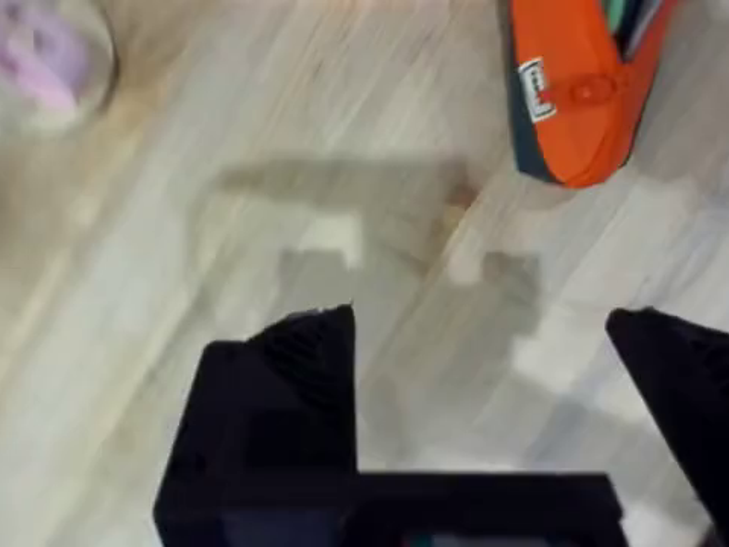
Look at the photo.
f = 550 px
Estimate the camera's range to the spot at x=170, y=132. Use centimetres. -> approx. 40.2cm
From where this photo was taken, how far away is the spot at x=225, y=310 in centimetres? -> approx. 41.4cm
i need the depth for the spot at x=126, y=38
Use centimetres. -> approx. 39.5cm
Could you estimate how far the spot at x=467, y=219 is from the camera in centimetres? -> approx. 40.8cm
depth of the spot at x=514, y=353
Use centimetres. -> approx. 41.6cm
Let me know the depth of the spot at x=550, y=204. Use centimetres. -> approx. 40.7cm
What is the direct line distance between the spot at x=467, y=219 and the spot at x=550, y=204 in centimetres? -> approx. 6.2cm
